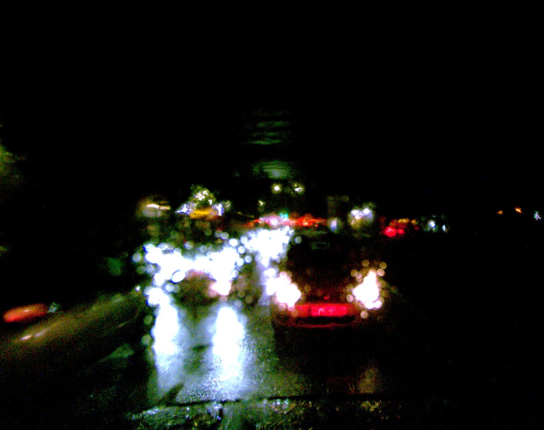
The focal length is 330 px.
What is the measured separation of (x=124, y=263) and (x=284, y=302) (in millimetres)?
2237

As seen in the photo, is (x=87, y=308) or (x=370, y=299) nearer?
(x=87, y=308)

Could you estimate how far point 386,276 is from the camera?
9.31m

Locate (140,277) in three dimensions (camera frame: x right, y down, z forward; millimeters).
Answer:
(-1805, 875, 4920)

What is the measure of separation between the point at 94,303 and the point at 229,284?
202 inches

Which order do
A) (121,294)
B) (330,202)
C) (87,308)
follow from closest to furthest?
(87,308) → (121,294) → (330,202)

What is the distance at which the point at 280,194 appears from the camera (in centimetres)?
8063

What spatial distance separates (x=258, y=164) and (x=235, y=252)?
927cm

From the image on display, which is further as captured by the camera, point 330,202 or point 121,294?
point 330,202

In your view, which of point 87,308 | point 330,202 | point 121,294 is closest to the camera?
point 87,308

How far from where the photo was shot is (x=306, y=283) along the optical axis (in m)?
4.73

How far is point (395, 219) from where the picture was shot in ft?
225

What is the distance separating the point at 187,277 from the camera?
27.9 ft

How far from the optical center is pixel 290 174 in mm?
21525

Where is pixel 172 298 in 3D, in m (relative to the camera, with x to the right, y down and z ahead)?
(-2.34, 2.04, 8.35)

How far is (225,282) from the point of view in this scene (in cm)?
863

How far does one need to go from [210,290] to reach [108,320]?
4.65m

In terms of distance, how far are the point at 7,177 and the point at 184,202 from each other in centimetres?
6682

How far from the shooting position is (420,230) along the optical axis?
5046cm

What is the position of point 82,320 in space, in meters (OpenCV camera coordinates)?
(-1.82, 1.04, 3.51)

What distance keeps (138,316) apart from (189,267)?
4.06 metres

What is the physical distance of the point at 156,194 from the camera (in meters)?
25.6
